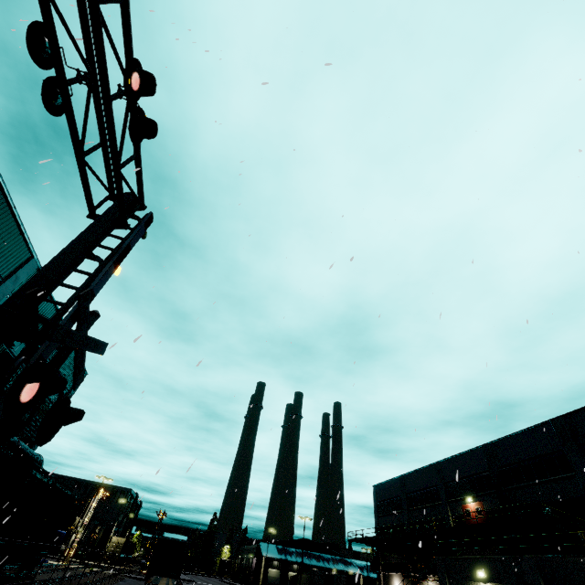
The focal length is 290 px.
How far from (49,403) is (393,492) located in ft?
147

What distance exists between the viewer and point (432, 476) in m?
36.7

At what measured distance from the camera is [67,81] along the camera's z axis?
17.5ft

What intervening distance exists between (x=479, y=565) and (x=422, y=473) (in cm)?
1974

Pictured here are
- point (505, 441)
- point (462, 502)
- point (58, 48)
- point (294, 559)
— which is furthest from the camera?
point (294, 559)

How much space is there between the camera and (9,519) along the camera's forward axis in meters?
16.2

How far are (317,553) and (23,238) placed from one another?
91198 mm

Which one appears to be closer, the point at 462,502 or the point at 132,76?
the point at 132,76

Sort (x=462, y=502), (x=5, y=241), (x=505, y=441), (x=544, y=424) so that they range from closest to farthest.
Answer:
(x=5, y=241), (x=544, y=424), (x=505, y=441), (x=462, y=502)

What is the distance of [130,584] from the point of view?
31719 mm

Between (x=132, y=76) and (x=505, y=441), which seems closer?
(x=132, y=76)

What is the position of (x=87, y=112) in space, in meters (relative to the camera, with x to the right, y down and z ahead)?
(-4.28, -3.75, 6.10)

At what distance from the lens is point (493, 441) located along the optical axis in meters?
30.2

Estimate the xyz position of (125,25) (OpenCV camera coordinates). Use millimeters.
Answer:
(-3023, -4845, 5301)

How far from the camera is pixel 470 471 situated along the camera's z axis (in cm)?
3186

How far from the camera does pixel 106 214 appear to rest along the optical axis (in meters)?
7.26

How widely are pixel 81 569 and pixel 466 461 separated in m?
47.7

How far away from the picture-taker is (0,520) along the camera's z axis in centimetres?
1515

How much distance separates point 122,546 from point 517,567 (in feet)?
239

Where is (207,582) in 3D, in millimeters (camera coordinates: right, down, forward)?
(-18103, 62136, 62625)

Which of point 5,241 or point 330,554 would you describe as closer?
point 5,241

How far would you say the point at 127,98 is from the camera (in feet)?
19.3

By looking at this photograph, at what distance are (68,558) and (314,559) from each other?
5376 cm
